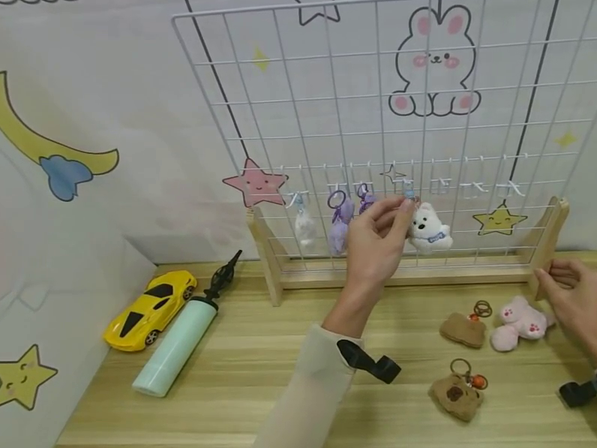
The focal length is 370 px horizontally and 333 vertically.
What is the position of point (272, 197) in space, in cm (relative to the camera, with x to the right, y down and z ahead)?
(-4.1, -4.8, 63.5)

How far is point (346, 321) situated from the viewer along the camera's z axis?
0.401 metres

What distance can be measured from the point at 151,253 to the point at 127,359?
0.216 m

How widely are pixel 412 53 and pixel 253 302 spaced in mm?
501

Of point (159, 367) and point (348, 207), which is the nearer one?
point (348, 207)

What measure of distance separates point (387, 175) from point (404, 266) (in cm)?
19.6

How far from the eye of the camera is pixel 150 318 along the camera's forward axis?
642mm

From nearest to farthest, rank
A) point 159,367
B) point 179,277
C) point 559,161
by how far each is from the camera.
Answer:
point 559,161, point 159,367, point 179,277

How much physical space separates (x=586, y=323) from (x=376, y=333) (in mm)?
298

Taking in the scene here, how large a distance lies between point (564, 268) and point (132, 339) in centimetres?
68.3

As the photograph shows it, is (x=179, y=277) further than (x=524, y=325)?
Yes

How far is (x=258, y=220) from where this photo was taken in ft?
1.908

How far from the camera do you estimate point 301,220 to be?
0.538 meters

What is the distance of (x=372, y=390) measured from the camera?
1.614 ft

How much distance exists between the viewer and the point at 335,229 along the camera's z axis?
0.502 meters

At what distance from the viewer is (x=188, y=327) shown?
608mm

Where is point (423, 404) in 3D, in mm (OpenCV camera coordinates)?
(168, 274, 469)

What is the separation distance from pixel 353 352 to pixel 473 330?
24.6 cm

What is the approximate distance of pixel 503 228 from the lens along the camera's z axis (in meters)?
0.583

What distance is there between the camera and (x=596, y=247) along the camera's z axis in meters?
0.603

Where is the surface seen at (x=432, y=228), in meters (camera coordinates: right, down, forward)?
(0.167, 0.006, 0.437)

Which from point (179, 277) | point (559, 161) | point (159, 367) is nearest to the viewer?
point (559, 161)

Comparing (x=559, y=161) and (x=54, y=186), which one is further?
(x=54, y=186)
